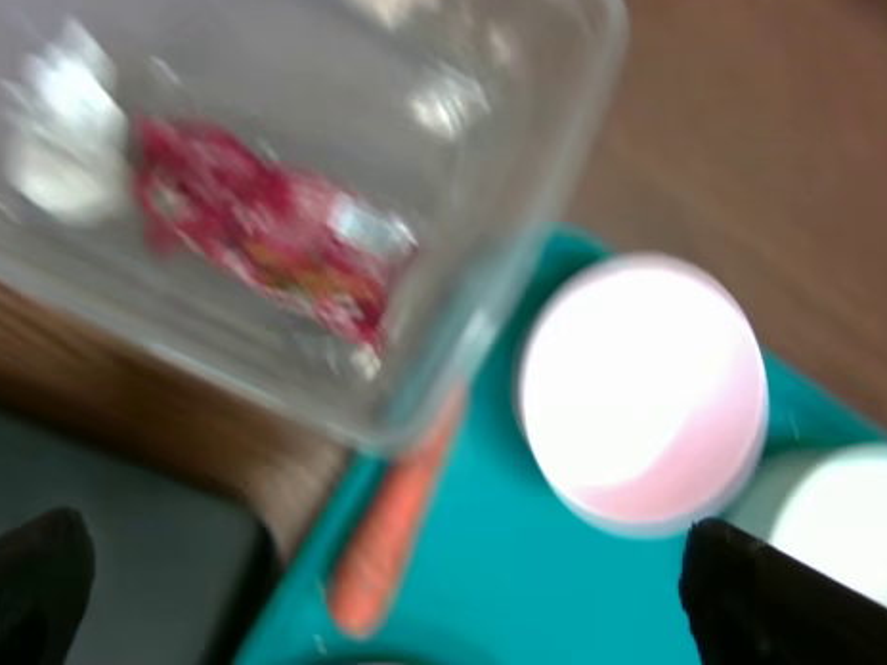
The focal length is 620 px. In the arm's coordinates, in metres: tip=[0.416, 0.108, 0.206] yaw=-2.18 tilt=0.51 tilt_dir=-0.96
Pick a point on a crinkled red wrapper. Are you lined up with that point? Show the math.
Crinkled red wrapper: at (262, 216)
Going straight down, the gripper lands at: (305, 402)
Offset right in the image ≈ -0.021 m
Offset up in the image ≈ 0.083 m
Image right, in the arm's axes = (cos(yaw), sin(yaw)) = (cos(-2.18), sin(-2.18)) = (-0.572, -0.820)
Image up, in the arm's axes = (-sin(yaw), cos(yaw)) = (0.820, -0.572)
Move = offset right * image right + offset up * image up = -0.021 * (-0.572, -0.820) + 0.083 * (0.820, -0.572) = (0.080, -0.030) m
Target = tip + move = (0.416, 0.108) + (0.080, -0.030) = (0.496, 0.078) m
Length of the move = sqrt(0.080^2 + (-0.030)^2) = 0.085 m
Lined up (within 0.02 m)? 0.085 >= 0.02, so no
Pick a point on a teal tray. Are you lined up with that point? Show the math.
Teal tray: at (530, 589)
Going straight down, the gripper lands at: (305, 402)
Offset right in the image ≈ 0.116 m
Offset up in the image ≈ -0.097 m
Image right, in the arm's axes = (cos(yaw), sin(yaw)) = (cos(-2.18), sin(-2.18)) = (-0.572, -0.820)
Image up, in the arm's axes = (-sin(yaw), cos(yaw)) = (0.820, -0.572)
Move = offset right * image right + offset up * image up = 0.116 * (-0.572, -0.820) + (-0.097) * (0.820, -0.572) = (-0.146, -0.040) m
Target = tip + move = (0.416, 0.108) + (-0.146, -0.040) = (0.270, 0.068) m
Length of the move = sqrt((-0.146)^2 + (-0.040)^2) = 0.151 m
Lined up (within 0.02 m)? 0.151 >= 0.02, so no
